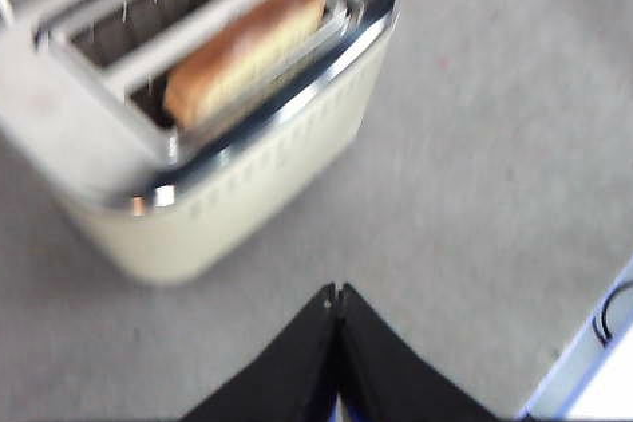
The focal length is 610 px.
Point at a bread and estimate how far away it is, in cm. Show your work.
Position in the image: (233, 60)
Endpoints: (227, 26), (263, 74)
Size in the image = sqrt((263 - 227)**2 + (74 - 26)**2) = 60 px
Physical size ~ 3.5 cm
Distance from the camera = focal length * physical size / size in the image = 610 * 3.5 / 60 = 35.6 cm
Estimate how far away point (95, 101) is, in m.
0.334
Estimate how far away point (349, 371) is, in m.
0.102
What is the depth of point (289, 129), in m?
0.365
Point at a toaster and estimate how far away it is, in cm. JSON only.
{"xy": [72, 67], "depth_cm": 34.2}
